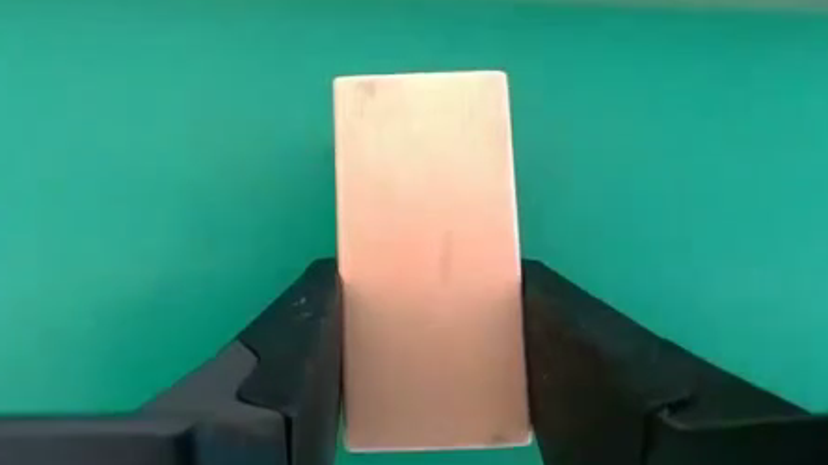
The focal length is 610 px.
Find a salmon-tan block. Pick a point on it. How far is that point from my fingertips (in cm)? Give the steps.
Where the fingertips would meet: at (425, 297), depth ≈ 11.0 cm
Salmon-tan block: at (432, 186), depth ≈ 9.7 cm
Ahead = object depth - fingertip depth = 9.7 - 11.0 = -1.3 cm
Right of the fingertips ≈ 0.0 cm
Down from the fingertips ≈ -2.0 cm
Straight-line distance = √(ahead² + right² + down²) = √((-1.3)² + 0.0² + (-2.0)²) = 2.4 cm
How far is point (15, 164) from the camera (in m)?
0.137
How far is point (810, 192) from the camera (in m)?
0.153
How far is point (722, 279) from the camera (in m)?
0.148
